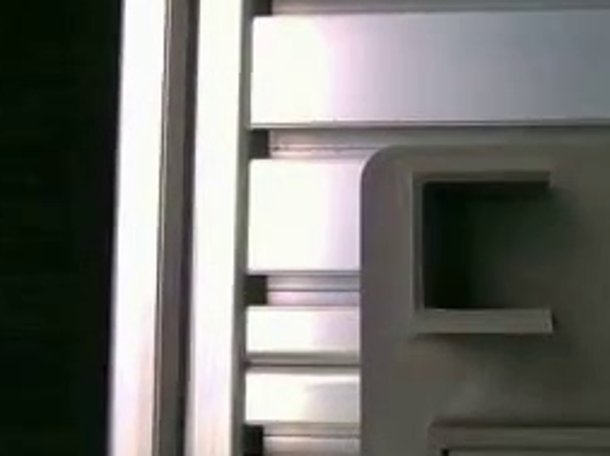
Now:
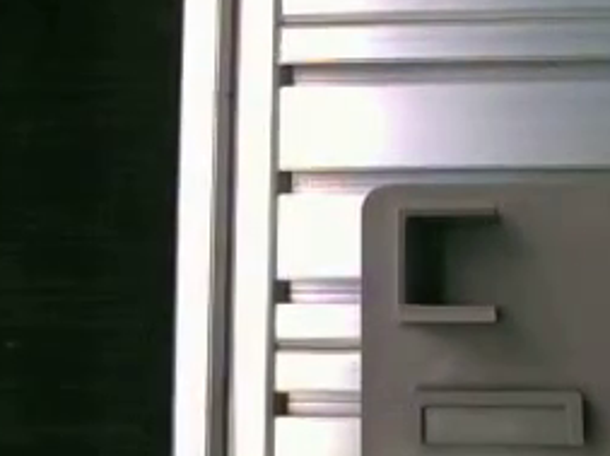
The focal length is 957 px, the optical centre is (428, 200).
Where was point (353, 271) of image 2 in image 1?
[349, 262]
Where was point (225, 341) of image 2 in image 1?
[180, 350]
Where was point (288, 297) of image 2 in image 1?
[262, 298]
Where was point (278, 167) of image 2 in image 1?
[250, 124]
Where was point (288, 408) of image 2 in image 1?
[262, 447]
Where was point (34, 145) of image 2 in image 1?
[9, 134]
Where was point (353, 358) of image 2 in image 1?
[349, 379]
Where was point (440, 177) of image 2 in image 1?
[466, 136]
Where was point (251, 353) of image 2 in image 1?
[213, 370]
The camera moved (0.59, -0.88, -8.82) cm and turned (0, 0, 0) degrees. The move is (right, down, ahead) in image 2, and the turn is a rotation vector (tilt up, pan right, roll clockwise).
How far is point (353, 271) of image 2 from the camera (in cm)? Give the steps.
Same point in image 1: (349, 262)
Lens distortion: small
Without the rotation = (349, 262) rotated by (0, 0, 0) degrees = (349, 262)
Parallax in y = 262 − 271 = -9 px, too small to triangulate
Estimated depth ≈ 34.3 cm
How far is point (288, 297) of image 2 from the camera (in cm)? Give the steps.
Same point in image 1: (262, 298)
Lens distortion: small
Without the rotation = (262, 298) rotated by (0, 0, 0) degrees = (262, 298)
Parallax in x = 262 − 288 = -26 px
Pixels from centre = 262 − 428 = -166 px
Depth = (focal length × move right − pixels from centre × move ahead) / parallax = (957 × 0.59 − (-166) × (-8.82)) / (-26) = (564.63 − 1464.12) / (-26) = -899.49 / (-26) = 34.6 cm
